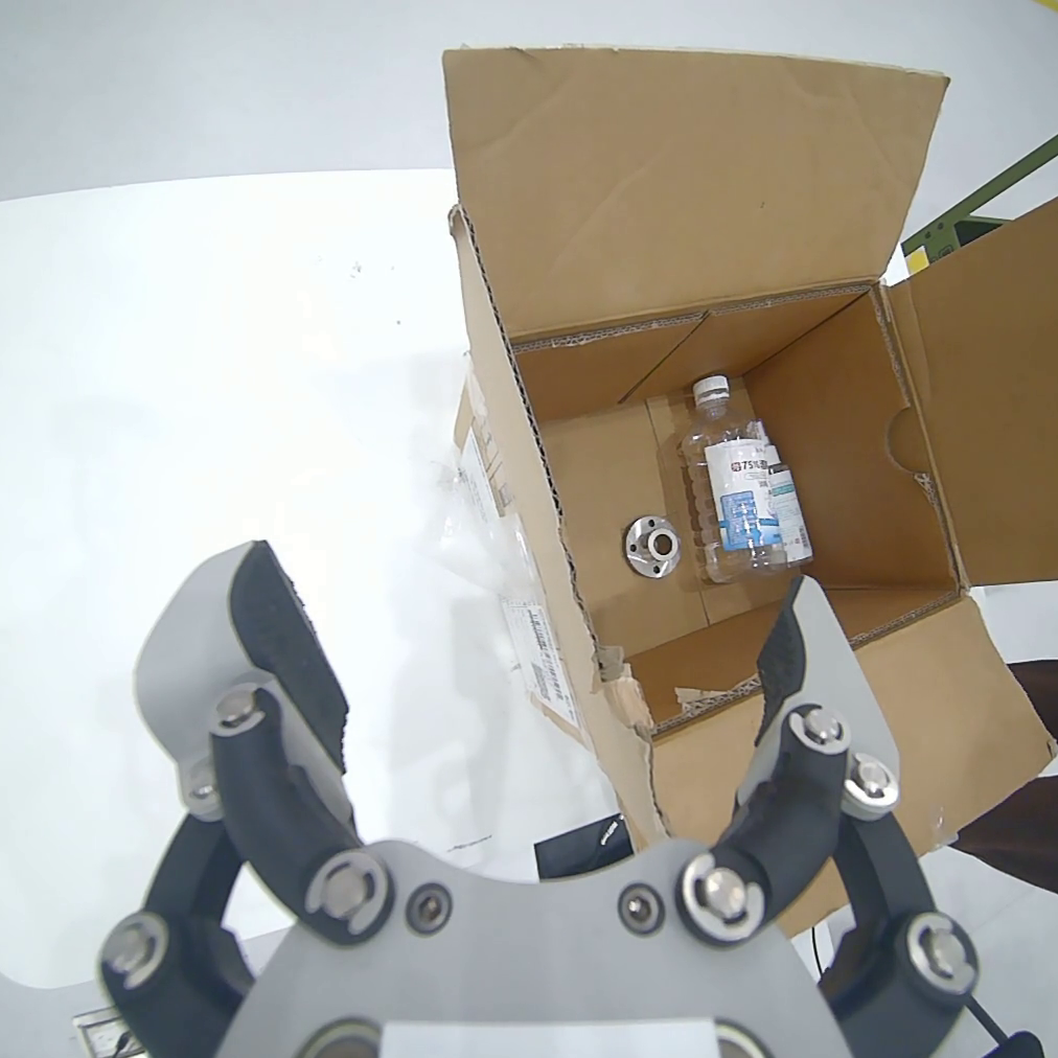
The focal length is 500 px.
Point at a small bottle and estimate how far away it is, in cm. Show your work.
Location: (795, 546)
Edges: (767, 444), (799, 563)
Apparent size = sqrt((799 - 767)**2 + (563 - 444)**2) = 123 px
Actual size ~ 11.3 cm
Depth = focal length * actual size / apparent size = 500 * 11.3 / 123 = 45.9 cm
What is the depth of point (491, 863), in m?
0.41
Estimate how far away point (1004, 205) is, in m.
1.53
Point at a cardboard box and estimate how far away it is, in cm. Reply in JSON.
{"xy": [660, 220], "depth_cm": 26.0}
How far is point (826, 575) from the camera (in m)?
0.47
